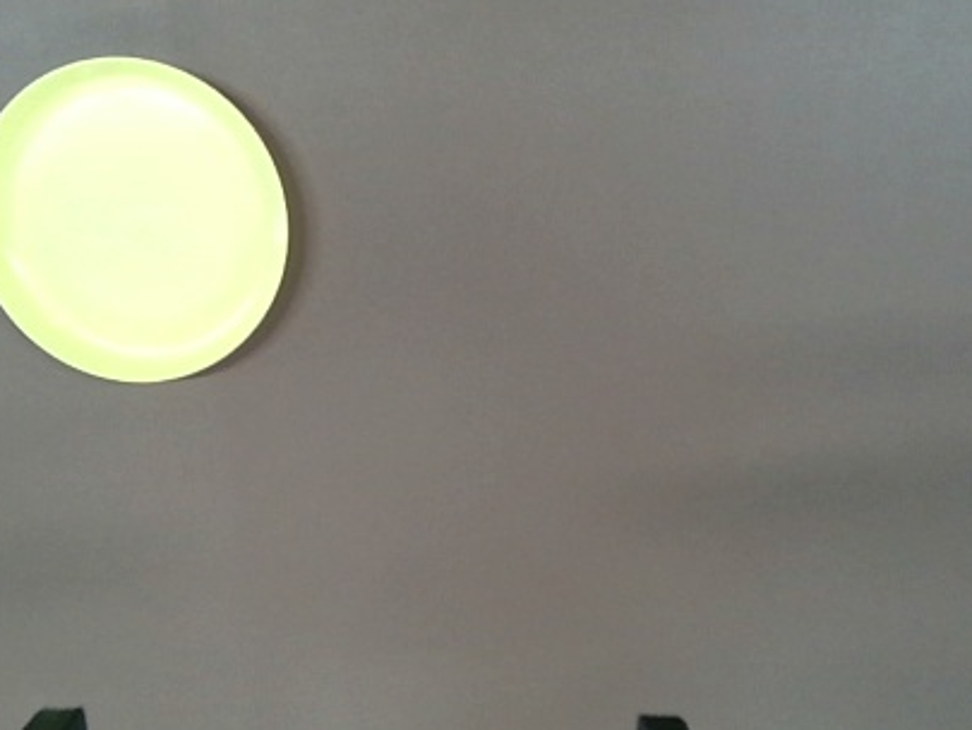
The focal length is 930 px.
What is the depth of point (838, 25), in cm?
51.3
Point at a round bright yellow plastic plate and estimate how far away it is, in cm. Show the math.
Location: (126, 193)
Edge pixels: (128, 58), (128, 380)
Size in pixels = 380 - 58 = 322 px
Actual size ≈ 18.5 cm
Distance = focal length × actual size / size in pixels = 930 × 18.5 / 322 = 53.4 cm
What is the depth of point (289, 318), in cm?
56.3
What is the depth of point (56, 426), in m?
0.584
